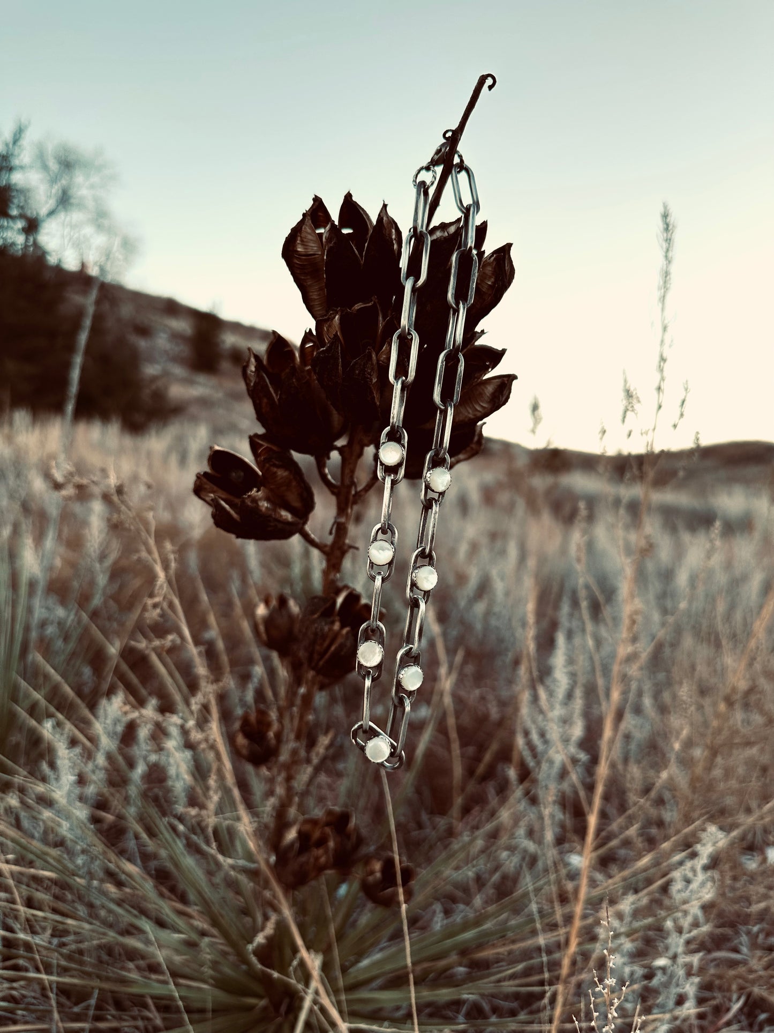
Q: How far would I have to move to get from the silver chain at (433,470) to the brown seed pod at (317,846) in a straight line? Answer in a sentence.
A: The direct distance between the silver chain at (433,470) and the brown seed pod at (317,846) works out to 18.3 centimeters.
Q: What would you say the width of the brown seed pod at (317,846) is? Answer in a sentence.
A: The brown seed pod at (317,846) is approximately 2.4 centimeters in width.
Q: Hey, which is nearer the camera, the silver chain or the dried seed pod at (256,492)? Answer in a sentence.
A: Of the silver chain and the dried seed pod at (256,492), the camera is closer to the silver chain.
